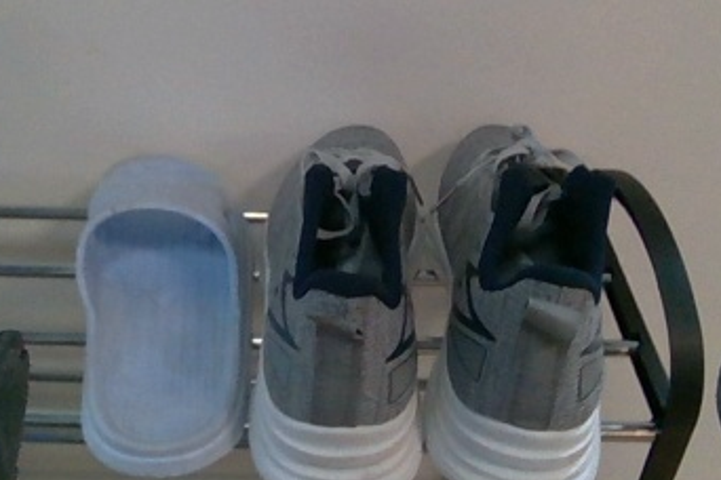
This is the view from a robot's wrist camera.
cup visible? no
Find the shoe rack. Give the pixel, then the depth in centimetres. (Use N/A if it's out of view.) column 641, row 352, 44.0 cm
